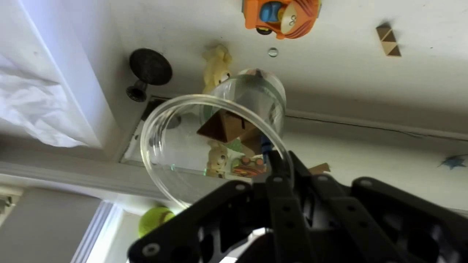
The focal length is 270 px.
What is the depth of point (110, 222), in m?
0.496
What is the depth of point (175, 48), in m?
0.573
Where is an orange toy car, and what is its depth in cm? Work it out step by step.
Pixel: (285, 16)
Edges: (245, 19), (315, 19)
Span in pixels = 315 - 245 = 70 px
Actual span ≈ 10.9 cm
Distance from the camera = focal length * actual span / span in pixels = 270 * 10.9 / 70 = 42.0 cm
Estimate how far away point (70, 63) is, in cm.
38.4
